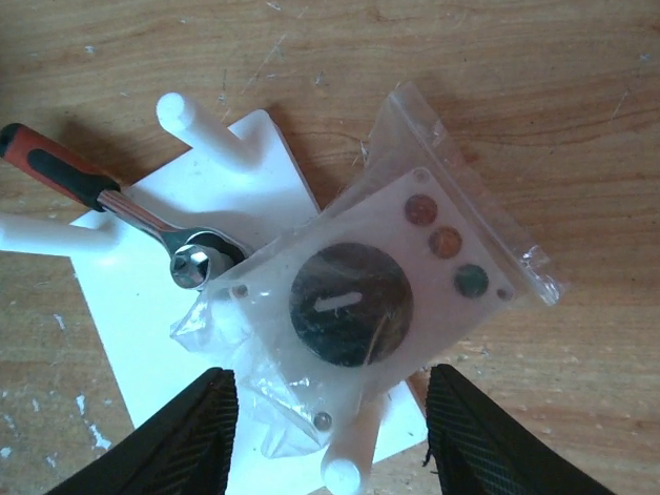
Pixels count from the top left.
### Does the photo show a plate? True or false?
True.

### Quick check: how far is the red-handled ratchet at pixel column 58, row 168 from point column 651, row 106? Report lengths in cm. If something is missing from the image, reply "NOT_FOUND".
~26.3 cm.

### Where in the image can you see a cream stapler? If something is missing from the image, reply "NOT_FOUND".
NOT_FOUND

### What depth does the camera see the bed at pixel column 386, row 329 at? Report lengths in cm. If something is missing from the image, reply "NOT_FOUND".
NOT_FOUND

